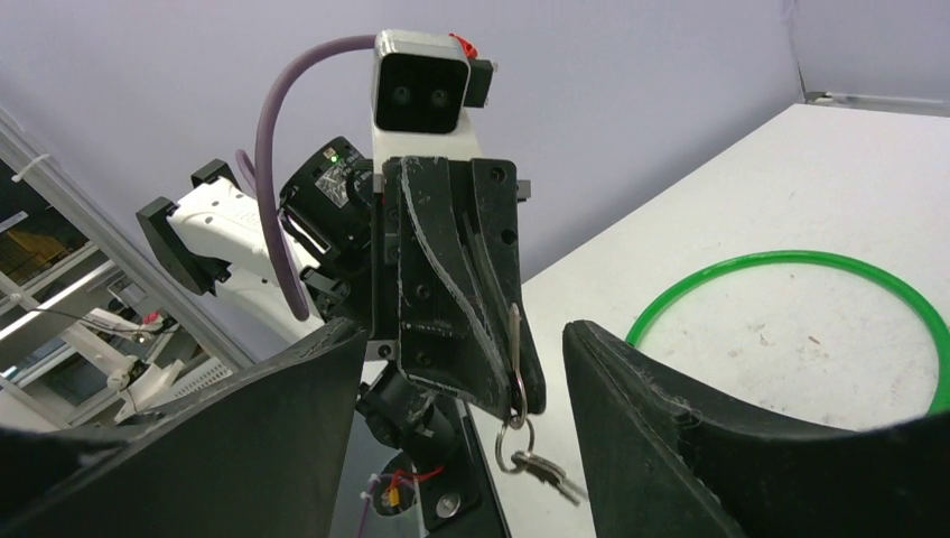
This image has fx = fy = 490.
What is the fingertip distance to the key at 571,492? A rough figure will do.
39 cm
